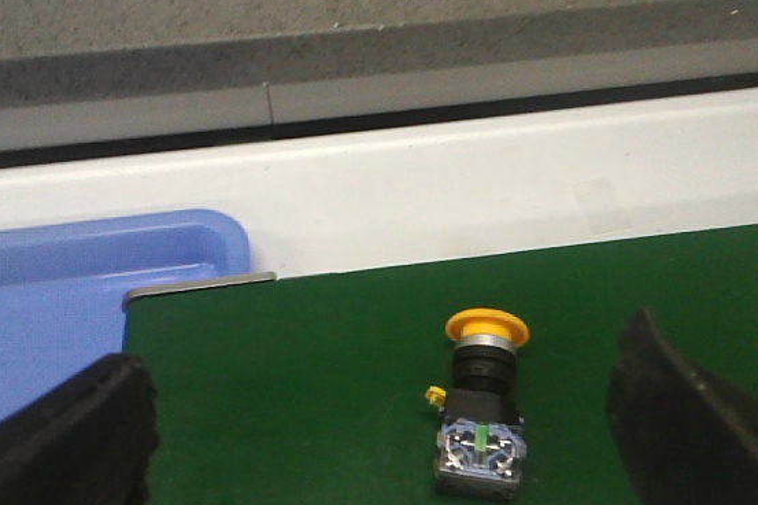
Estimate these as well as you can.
Suppose a half-photo thumbnail must exclude the part of the shallow blue plastic tray at (33, 295). Which half, right or left, should it show? Answer: right
Of the two sideways gaps around the shallow blue plastic tray at (33, 295), is the gap to the left border the larger one? Answer: no
